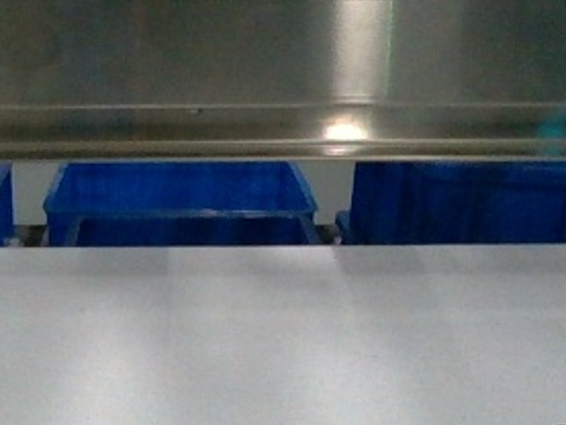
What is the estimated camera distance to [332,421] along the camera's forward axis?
1.346 feet

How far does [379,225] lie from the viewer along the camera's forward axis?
99.5 cm

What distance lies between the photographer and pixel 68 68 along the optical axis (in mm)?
443

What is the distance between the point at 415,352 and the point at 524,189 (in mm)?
426

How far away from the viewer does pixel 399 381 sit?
443 millimetres

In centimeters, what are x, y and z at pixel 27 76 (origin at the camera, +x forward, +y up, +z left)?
(44.2, 7.4, 13.9)

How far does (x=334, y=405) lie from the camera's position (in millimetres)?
421

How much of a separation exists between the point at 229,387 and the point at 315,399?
0.04m

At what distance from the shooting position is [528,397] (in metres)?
0.44

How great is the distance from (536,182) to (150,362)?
1.725ft

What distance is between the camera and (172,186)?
1478mm

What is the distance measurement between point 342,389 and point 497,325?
0.370 feet

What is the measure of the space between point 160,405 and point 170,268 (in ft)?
0.43

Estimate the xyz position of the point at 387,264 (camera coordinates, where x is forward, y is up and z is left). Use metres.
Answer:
(0.544, -0.034, -0.064)

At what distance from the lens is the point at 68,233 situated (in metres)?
1.12

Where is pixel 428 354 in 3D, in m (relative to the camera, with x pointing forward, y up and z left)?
(0.465, -0.078, -0.077)

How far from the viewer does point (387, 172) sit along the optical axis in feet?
3.19
